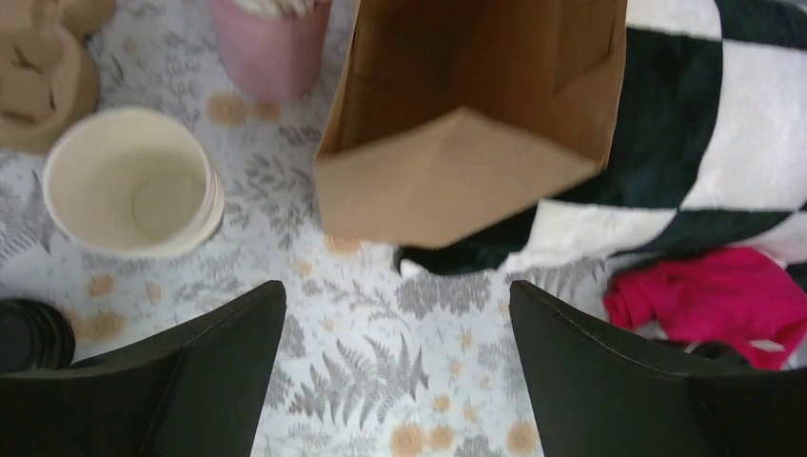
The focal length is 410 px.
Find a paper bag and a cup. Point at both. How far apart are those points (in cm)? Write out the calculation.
Paper bag: at (472, 123), depth ~ 15.6 cm
Cup: at (132, 189), depth ~ 32.3 cm
Difference across the image ~ 24.3 cm
Depth difference = 32.3 - 15.6 = 16.7 cm
Total distance = sqrt(difference across the image**2 + depth difference**2) = sqrt(24.3**2 + 16.7**2) = 29.5 cm
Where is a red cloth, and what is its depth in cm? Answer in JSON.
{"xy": [721, 297], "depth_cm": 51.1}
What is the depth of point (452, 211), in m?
0.276
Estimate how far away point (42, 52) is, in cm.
33.6
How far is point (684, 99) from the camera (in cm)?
36.6
